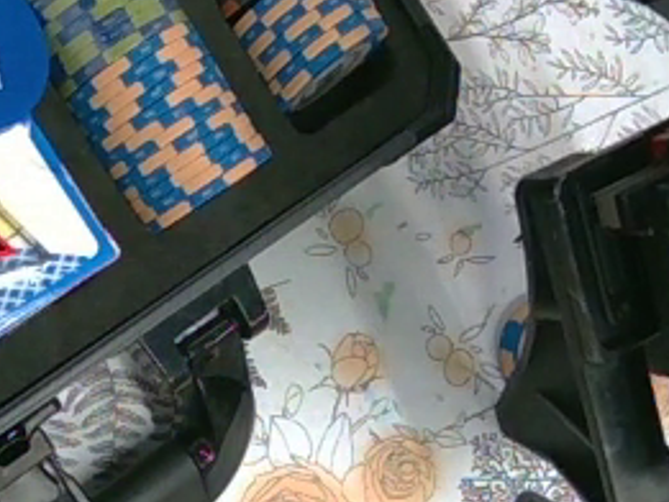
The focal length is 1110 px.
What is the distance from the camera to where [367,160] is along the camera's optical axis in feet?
1.012

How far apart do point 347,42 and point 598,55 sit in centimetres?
15.7

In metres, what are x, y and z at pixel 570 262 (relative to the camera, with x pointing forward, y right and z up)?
(0.283, 0.057, -0.004)

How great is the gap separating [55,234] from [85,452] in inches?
3.24

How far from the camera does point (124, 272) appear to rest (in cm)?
27.1

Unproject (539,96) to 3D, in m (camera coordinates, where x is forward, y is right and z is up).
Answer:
(0.409, 0.070, 0.053)

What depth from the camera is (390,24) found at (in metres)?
0.323

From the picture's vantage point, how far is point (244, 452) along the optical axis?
0.322 meters

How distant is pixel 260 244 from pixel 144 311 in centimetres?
3.7

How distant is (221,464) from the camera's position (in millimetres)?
310

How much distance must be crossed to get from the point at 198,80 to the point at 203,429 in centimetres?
9.8

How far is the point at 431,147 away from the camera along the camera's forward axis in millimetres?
386

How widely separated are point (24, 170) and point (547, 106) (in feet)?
0.709

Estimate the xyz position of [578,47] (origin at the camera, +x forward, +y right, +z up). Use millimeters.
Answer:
(421, 85, 71)

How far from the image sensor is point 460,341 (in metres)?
0.378

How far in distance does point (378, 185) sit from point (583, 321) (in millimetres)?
105

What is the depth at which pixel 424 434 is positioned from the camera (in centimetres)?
36.6

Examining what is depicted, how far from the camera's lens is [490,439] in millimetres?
376
